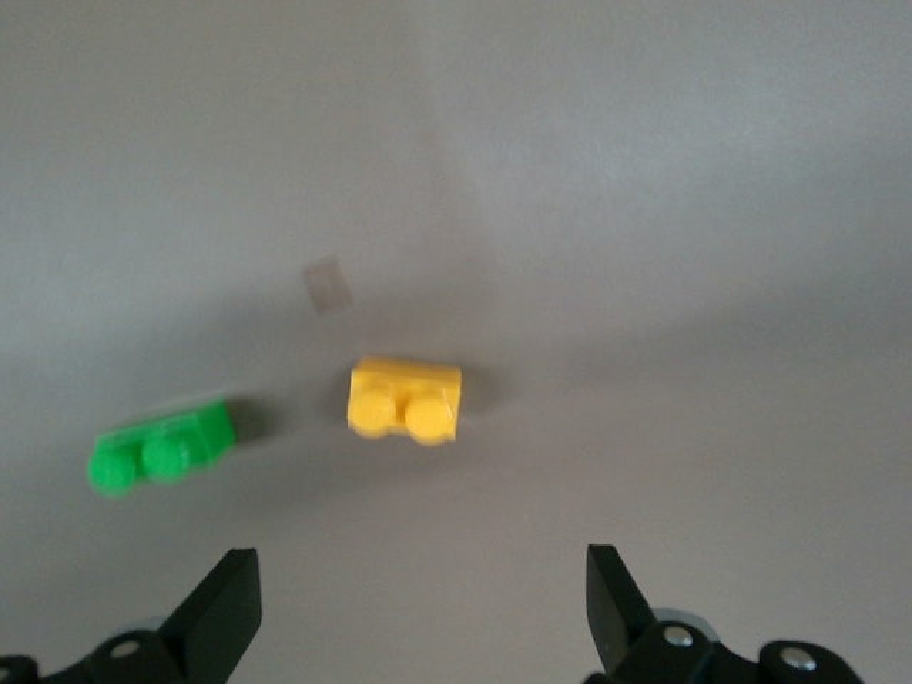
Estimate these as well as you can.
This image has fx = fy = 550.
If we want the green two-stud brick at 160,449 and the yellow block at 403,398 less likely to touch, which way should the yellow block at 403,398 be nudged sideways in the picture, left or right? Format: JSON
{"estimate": "right"}
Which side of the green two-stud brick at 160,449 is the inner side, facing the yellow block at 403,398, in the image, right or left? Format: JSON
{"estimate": "right"}
